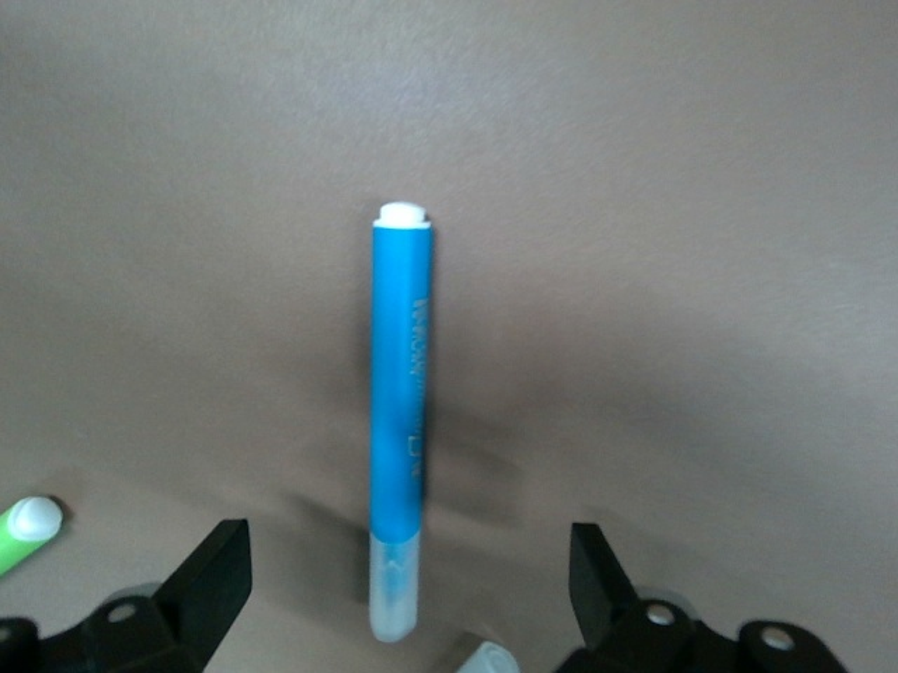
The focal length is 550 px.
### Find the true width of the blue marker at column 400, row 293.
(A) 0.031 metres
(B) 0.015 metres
B

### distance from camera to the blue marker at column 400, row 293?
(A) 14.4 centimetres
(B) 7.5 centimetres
A

